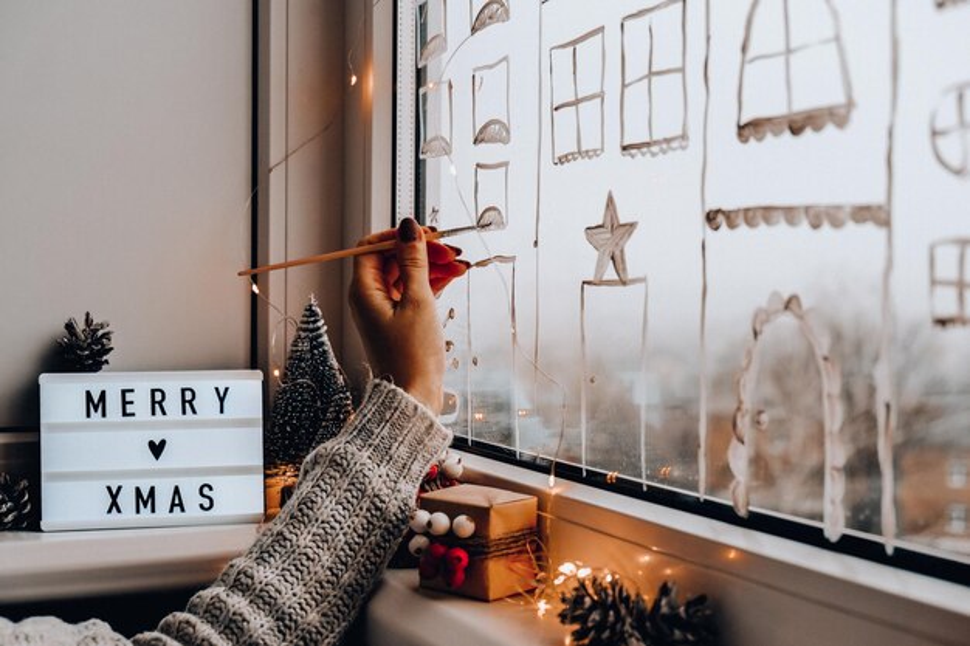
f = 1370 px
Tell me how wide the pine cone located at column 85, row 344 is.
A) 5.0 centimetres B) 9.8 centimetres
A) 5.0 centimetres
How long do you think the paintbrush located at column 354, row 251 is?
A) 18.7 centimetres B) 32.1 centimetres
A) 18.7 centimetres
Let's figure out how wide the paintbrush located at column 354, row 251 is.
0.5 centimetres.
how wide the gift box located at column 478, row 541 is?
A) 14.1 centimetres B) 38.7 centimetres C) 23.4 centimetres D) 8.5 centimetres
D) 8.5 centimetres
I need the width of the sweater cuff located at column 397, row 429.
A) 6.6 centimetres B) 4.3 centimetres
A) 6.6 centimetres
